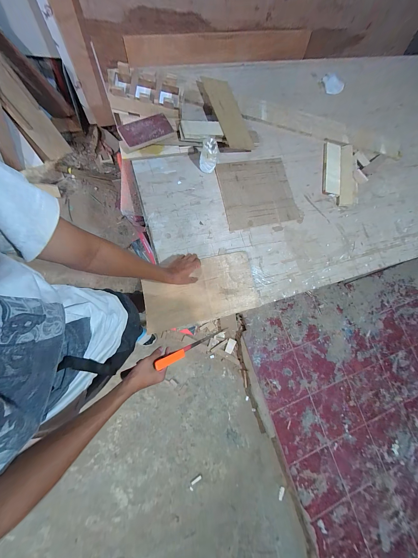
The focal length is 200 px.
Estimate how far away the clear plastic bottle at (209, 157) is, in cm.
77.5
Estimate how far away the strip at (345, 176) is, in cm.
91.5
